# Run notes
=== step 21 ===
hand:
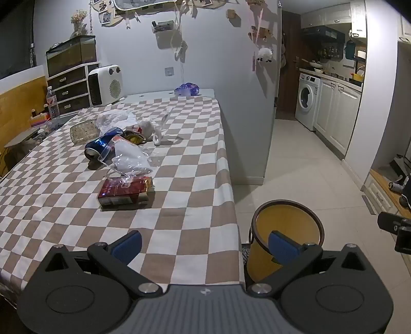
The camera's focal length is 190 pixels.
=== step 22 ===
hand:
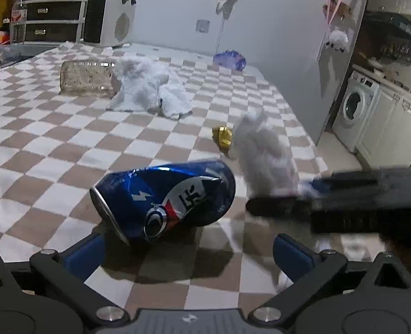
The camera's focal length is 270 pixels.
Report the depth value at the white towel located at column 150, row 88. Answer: Around 0.4 m.
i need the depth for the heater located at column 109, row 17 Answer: About 0.8 m.
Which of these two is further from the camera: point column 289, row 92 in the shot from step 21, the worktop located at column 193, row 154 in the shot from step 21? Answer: It's point column 289, row 92 in the shot from step 21.
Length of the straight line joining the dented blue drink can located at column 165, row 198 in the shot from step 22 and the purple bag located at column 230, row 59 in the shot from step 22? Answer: I'd say 0.8 m.
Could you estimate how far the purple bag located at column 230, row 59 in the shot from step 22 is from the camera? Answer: Close to 0.8 m.
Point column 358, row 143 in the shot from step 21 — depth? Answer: 1.4 m or so.
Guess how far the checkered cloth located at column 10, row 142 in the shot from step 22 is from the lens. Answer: I'd estimate 0.3 m.
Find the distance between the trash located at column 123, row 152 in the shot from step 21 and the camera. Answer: 0.4 m.
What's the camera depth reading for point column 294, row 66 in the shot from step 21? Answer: Close to 2.5 m.
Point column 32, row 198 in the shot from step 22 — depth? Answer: 0.2 m, roughly.
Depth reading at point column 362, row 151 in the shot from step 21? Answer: I'd estimate 1.4 m.
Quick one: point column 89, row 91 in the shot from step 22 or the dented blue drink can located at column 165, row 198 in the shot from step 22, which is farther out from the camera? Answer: Point column 89, row 91 in the shot from step 22, I'd say.
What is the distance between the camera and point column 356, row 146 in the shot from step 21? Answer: Around 1.5 m.
